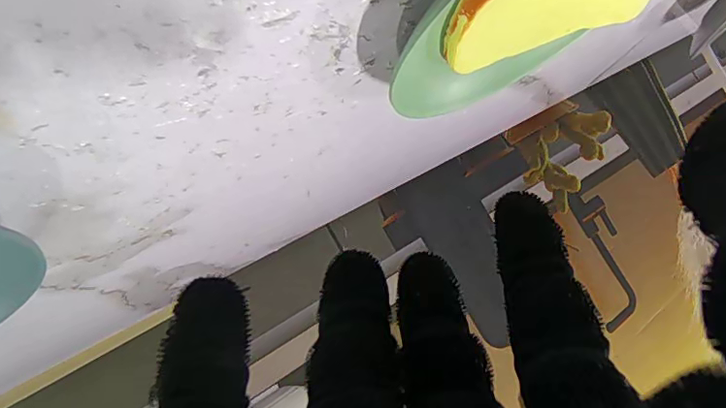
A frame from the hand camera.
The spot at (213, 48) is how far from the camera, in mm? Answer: 175 mm
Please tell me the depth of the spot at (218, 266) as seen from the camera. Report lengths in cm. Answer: 46.4 cm
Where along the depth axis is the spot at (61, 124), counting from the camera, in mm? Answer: 173 mm
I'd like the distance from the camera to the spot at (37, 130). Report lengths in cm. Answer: 17.1 cm
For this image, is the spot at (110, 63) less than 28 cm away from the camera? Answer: yes
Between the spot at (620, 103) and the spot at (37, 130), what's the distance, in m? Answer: 0.691 m
